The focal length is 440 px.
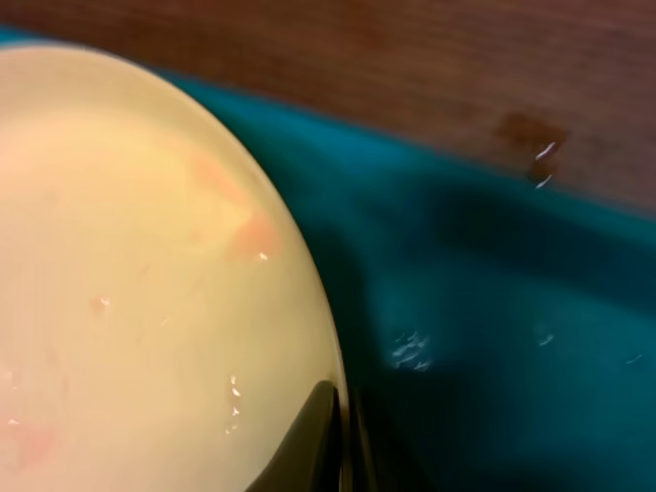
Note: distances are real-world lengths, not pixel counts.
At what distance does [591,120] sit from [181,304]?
0.347 ft

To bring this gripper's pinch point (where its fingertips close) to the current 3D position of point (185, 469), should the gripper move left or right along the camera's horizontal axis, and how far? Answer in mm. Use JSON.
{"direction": "left", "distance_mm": 38}

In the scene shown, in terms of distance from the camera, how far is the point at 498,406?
0.316ft

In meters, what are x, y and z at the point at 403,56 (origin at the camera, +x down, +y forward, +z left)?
(-0.048, 0.111, -0.019)

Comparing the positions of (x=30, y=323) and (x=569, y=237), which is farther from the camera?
(x=30, y=323)

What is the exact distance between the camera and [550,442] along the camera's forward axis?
0.093 m

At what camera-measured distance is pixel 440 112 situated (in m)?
0.107

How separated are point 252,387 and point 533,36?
10.6 cm

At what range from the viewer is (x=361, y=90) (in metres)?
0.113

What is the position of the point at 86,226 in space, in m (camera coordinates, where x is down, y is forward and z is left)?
(-0.005, 0.117, 0.062)

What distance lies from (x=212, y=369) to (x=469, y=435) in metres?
0.061

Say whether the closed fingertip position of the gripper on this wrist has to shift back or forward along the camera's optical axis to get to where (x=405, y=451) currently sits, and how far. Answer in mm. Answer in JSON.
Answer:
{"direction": "back", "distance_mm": 31}

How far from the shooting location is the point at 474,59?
105mm

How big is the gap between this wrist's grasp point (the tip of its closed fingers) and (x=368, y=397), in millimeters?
14

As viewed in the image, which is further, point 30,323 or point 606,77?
point 30,323

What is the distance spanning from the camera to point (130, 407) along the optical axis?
113 mm

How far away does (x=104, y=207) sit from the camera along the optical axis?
0.115 meters

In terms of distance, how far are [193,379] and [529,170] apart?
94mm

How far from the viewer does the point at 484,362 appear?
0.321ft

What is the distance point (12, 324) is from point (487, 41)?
0.143 metres

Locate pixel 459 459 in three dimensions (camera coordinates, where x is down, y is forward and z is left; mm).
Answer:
(48, 98, -30)

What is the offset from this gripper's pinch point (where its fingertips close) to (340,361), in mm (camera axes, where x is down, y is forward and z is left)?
(-8, 6, 0)

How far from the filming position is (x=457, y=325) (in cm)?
10.0
